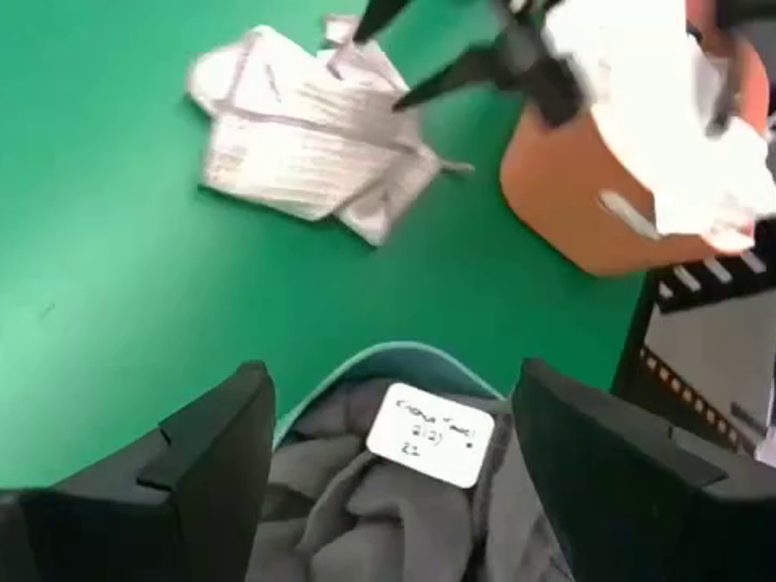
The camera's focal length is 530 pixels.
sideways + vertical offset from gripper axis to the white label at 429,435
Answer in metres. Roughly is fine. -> 0.03 m to the right, 0.09 m down
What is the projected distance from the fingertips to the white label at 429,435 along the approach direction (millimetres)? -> Roughly 109 mm
